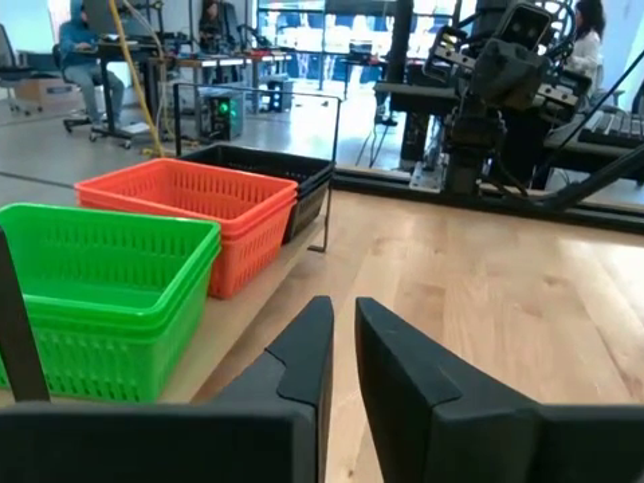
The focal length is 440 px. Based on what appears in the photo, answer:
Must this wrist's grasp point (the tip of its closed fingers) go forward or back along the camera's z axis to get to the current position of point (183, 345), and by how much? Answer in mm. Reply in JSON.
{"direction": "forward", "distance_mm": 155}

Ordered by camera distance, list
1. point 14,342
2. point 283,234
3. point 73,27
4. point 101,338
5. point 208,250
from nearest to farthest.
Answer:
point 14,342
point 101,338
point 208,250
point 283,234
point 73,27

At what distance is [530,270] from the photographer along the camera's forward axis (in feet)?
1.757

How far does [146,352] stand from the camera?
20.7 centimetres

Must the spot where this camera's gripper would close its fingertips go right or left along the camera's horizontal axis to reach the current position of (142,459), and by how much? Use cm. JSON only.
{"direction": "left", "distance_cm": 1.9}

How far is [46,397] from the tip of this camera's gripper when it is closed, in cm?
11.3

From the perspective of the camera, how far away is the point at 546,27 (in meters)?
0.509

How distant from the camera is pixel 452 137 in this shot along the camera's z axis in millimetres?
699

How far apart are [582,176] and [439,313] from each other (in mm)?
719

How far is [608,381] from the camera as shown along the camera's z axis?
356mm

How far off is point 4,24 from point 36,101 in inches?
32.19

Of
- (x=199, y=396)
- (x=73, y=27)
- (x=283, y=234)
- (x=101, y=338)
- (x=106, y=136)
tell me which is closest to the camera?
(x=101, y=338)

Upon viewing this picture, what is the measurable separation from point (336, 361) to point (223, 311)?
101mm

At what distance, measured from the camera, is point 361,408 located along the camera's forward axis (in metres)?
0.309

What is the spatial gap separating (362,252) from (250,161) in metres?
0.178

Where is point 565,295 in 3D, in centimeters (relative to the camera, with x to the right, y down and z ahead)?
(26.5, 5.9, 48.5)

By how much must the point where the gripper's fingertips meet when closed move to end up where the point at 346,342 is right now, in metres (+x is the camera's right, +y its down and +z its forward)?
(0.017, 0.068, 0.269)

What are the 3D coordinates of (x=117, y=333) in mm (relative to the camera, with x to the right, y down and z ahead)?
(-97, 44, 200)

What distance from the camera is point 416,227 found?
2.110 feet

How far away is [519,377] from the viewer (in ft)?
1.159

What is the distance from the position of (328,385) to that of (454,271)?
1.529 feet

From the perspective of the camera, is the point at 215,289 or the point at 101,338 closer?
the point at 101,338

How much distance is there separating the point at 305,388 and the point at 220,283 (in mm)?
277

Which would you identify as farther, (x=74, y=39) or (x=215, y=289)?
(x=74, y=39)

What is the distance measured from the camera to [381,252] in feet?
1.810

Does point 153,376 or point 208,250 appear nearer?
point 153,376

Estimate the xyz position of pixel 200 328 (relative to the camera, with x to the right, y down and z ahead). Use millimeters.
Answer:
(-87, 62, 305)
